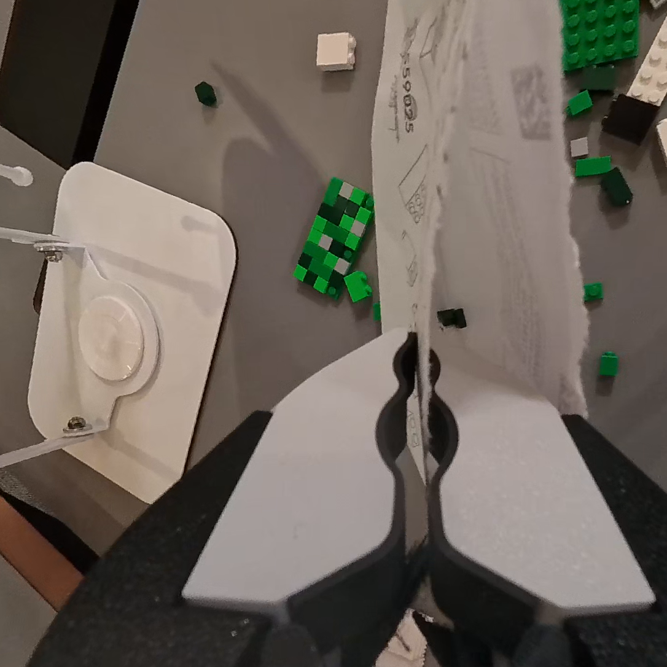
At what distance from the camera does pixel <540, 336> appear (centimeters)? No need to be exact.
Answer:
roughly 10 cm
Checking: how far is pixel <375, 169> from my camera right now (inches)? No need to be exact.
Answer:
roughly 6 in
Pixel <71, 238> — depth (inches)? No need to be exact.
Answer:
roughly 16 in
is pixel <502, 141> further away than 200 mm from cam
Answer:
no
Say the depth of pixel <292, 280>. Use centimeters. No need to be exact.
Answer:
roughly 33 cm
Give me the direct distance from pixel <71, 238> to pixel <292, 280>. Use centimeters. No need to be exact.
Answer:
roughly 19 cm
